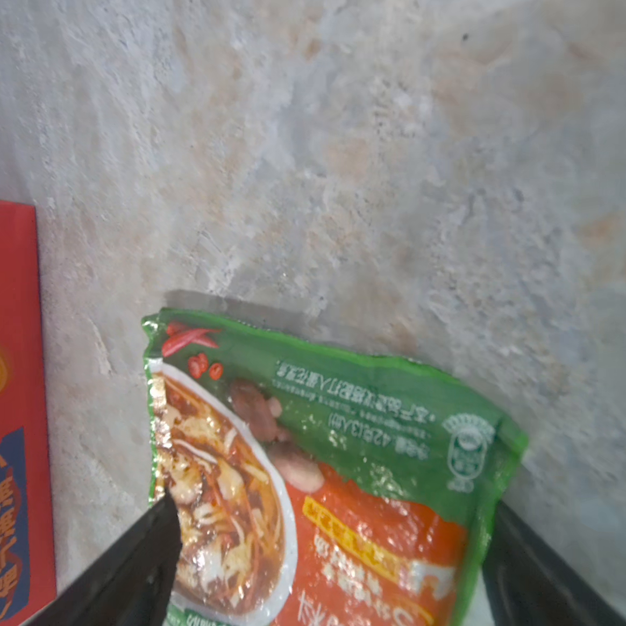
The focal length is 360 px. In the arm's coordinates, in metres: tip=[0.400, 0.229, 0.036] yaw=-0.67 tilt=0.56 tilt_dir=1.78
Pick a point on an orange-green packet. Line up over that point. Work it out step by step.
Orange-green packet: at (333, 463)
Where the gripper would land: (325, 519)
Error right in the image ≈ 0.003 m
Error up in the image ≈ 0.017 m
Image right, in the arm's axes = (cos(yaw), sin(yaw)) = (cos(-0.67), sin(-0.67)) = (0.784, -0.621)
Image up, in the arm's axes = (-sin(yaw), cos(yaw)) = (0.621, 0.784)
Move = error right · image right + error up · image up = 0.003 · (0.784, -0.621) + 0.017 · (0.621, 0.784) = (0.013, 0.011) m
New position = tip + move = (0.400, 0.229) + (0.013, 0.011) = (0.413, 0.240) m
Length of the move = √(0.013² + 0.011²) = 0.017 m
Lined up before the move (within 0.02 m)? 0.017 < 0.02, so yes
